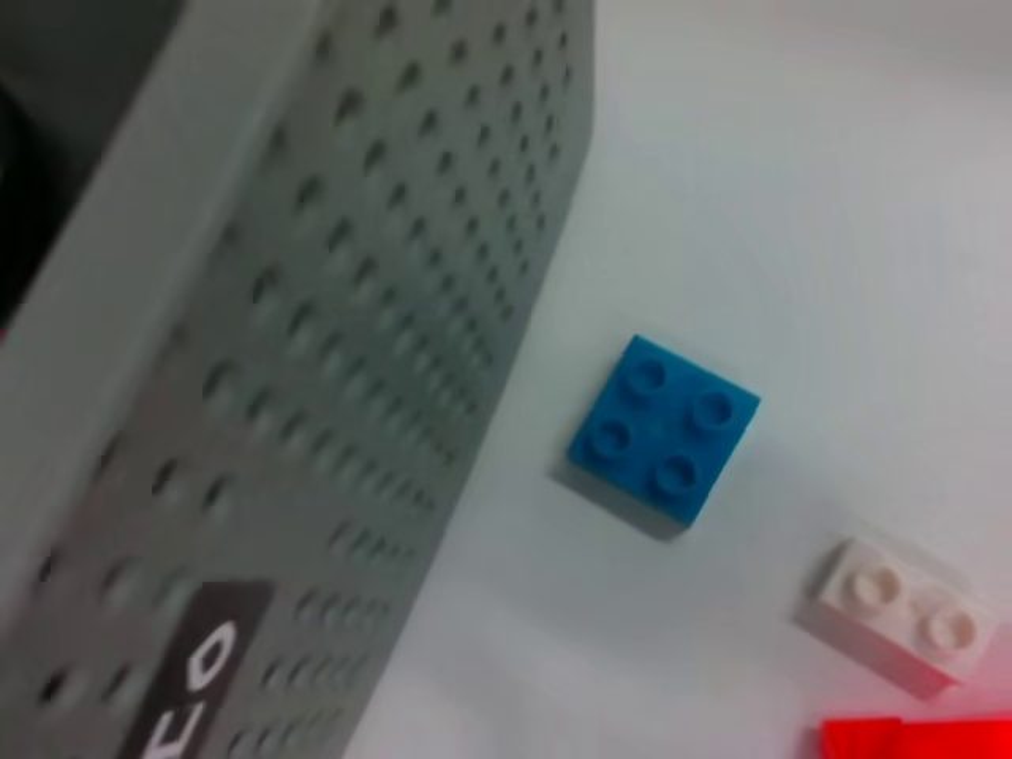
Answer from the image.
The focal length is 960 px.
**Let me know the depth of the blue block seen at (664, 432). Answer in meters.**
0.208

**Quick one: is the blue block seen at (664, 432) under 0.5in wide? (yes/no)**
no

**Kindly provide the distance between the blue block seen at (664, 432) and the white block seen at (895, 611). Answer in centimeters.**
5.7

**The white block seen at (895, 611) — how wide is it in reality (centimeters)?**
1.6

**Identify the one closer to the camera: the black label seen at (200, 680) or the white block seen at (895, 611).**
black label

